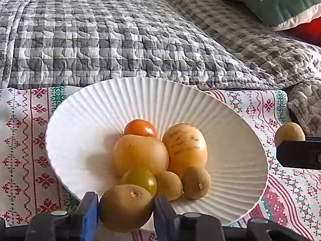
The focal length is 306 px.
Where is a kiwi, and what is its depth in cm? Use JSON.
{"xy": [126, 207], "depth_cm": 14.0}
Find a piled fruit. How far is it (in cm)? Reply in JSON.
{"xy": [159, 153], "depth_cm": 25.7}
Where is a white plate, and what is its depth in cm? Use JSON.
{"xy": [236, 137], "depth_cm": 30.9}
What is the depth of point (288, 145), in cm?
18.1
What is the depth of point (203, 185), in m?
0.246
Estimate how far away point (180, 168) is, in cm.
26.2
